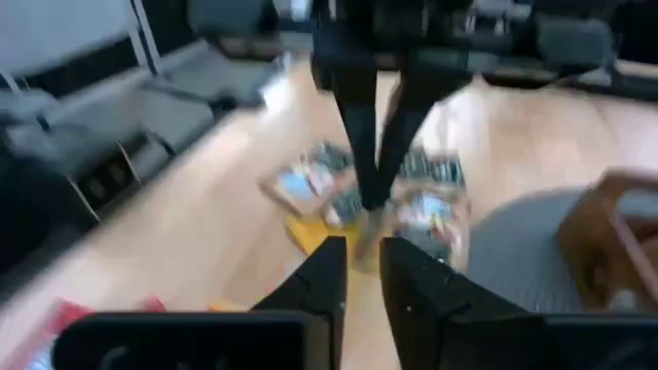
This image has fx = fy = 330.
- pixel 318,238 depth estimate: 23.7 cm
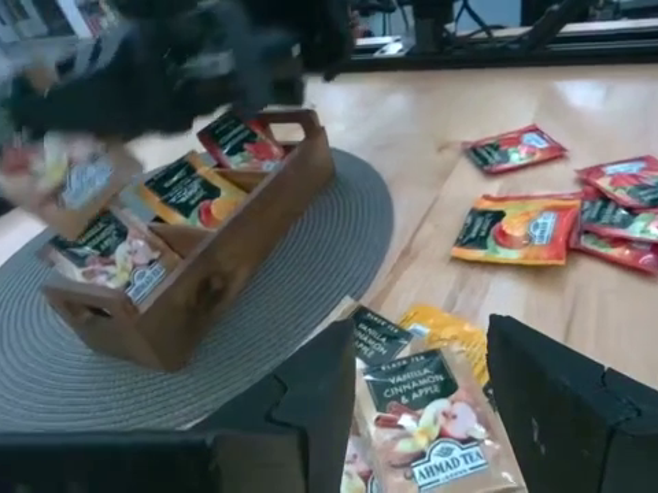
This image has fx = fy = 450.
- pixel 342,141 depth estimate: 49.4 cm
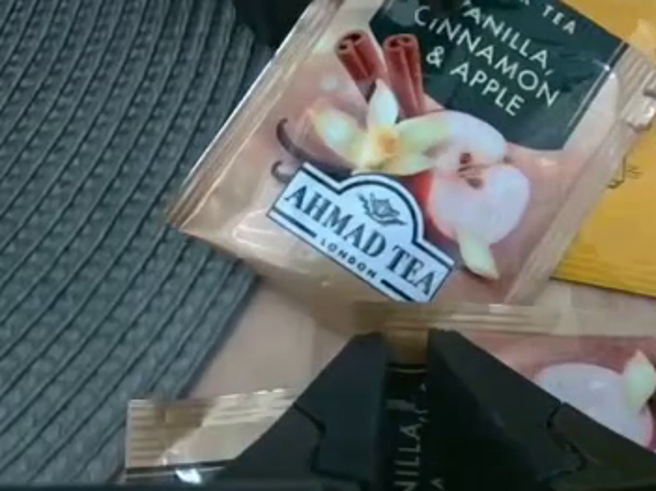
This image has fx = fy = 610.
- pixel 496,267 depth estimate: 9.6 cm
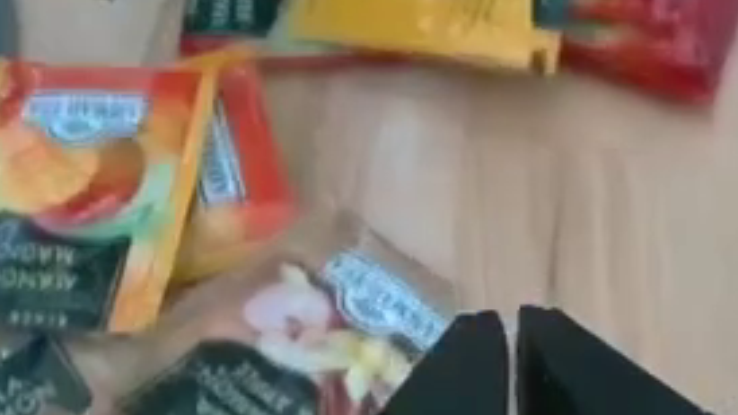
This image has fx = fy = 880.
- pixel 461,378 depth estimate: 8.3 cm
